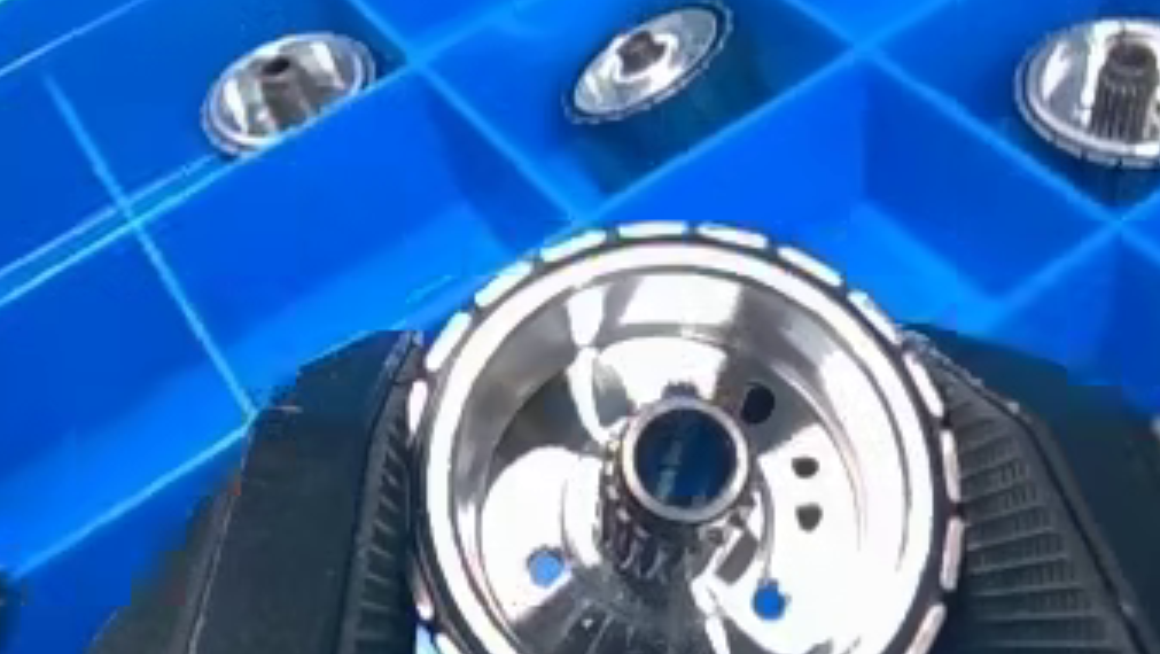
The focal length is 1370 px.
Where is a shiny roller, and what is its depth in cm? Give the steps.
Pixel: (676, 507)
Edges: (416, 511), (956, 499)
Size in pixels = √((956 - 416)² + (511 - 499)²) = 540 px
Real size ≈ 3.5 cm
Depth = focal length × real size / size in pixels = 1370 × 3.5 / 540 = 8.9 cm
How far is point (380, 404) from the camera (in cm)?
9.1
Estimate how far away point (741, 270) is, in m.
0.096
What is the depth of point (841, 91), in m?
0.205
